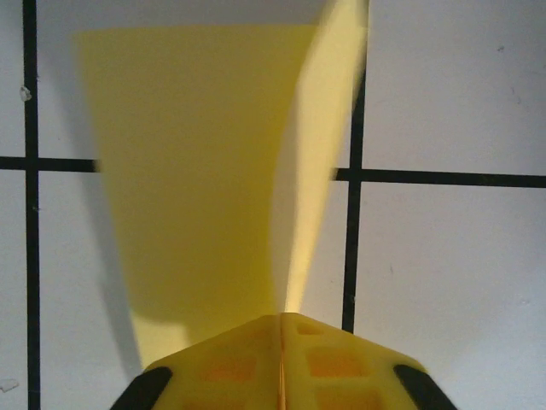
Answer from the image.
What is the distance between the camera and the spot at (539, 88)?
A) 0.05 m B) 0.11 m C) 0.22 m D) 0.44 m
Answer: B)
Please report the distance between the lens and the paper plane near (196, 171).
A) 0.16 m B) 0.10 m C) 0.24 m
Answer: B)
Give me the range from the camera to the spot at (540, 137).
A) 0.16 m B) 0.05 m C) 0.07 m D) 0.11 m
Answer: D)
What's the length of the vector from the paper plane near (196, 171) to the spot at (540, 137)?
A) 0.50 m B) 0.05 m C) 0.23 m D) 0.11 m
Answer: D)
In three-dimensional space, how far apart are the spot at (230, 299) and the spot at (528, 375)?
A) 0.10 m B) 0.22 m
Answer: A)
Estimate the distance between the camera and the spot at (29, 395).
A) 0.11 m B) 0.23 m
Answer: A)
